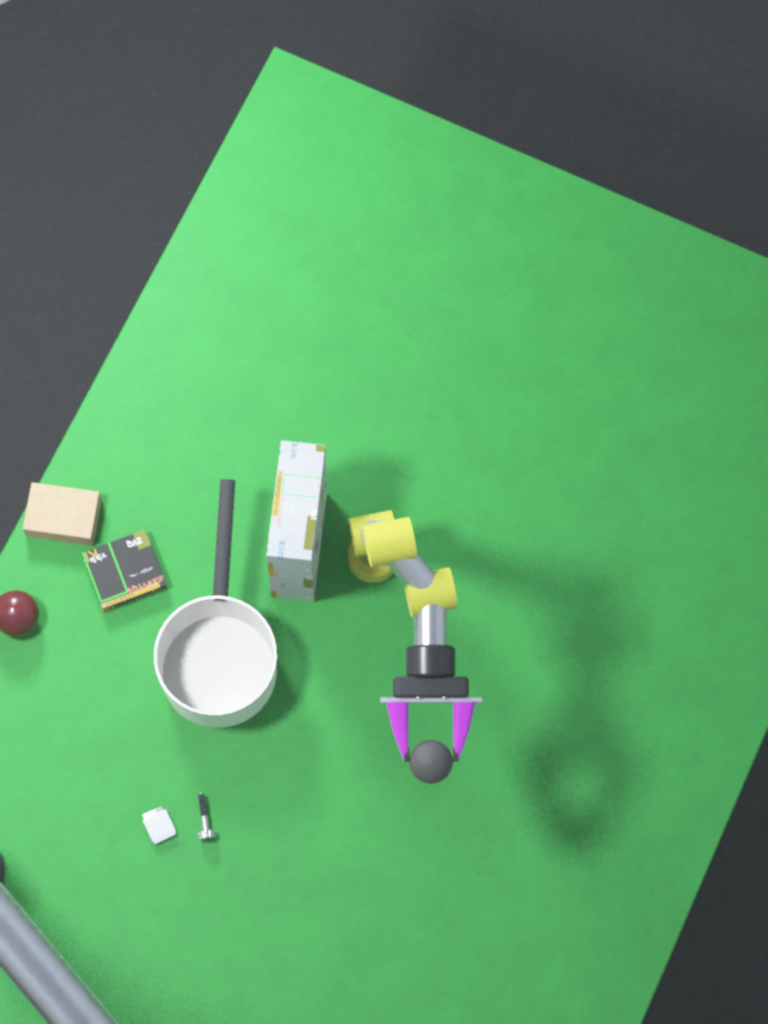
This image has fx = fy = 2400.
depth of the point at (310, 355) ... 3.58 metres
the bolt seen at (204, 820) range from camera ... 3.35 metres
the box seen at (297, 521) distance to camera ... 3.28 metres
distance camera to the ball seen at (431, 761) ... 3.07 metres
